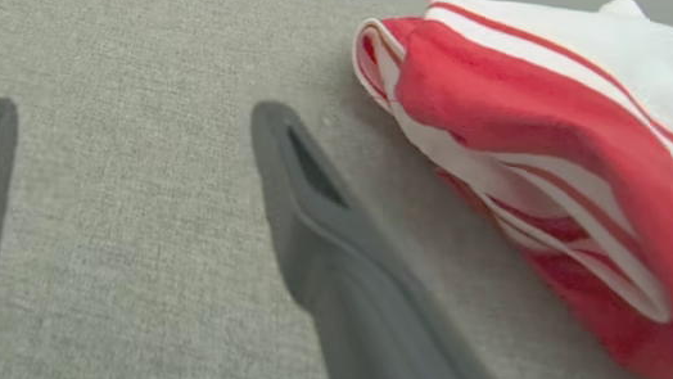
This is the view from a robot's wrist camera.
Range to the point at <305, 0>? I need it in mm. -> 332 mm
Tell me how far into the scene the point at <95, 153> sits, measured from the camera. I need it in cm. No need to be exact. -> 20 cm
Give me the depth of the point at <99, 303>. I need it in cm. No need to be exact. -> 16 cm
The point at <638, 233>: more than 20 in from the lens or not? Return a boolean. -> false
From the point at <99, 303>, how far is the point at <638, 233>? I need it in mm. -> 144 mm
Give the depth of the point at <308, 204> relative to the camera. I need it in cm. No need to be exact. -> 9 cm
